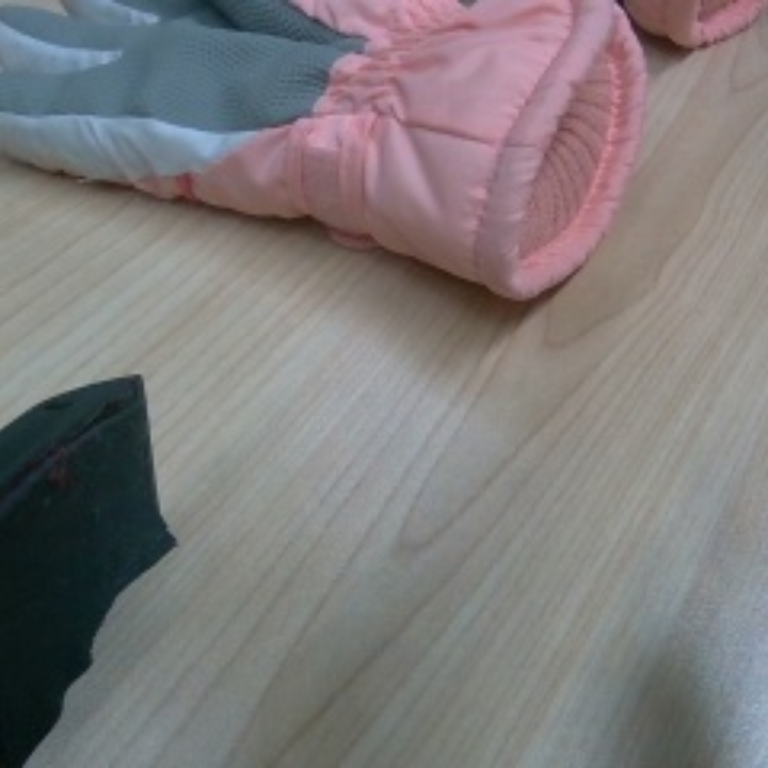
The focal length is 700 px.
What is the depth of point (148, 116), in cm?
18.0
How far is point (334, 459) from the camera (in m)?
0.143
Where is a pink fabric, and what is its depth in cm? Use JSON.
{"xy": [500, 88], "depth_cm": 14.3}
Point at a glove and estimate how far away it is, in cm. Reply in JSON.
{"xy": [424, 120], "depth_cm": 14.8}
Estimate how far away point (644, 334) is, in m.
0.160
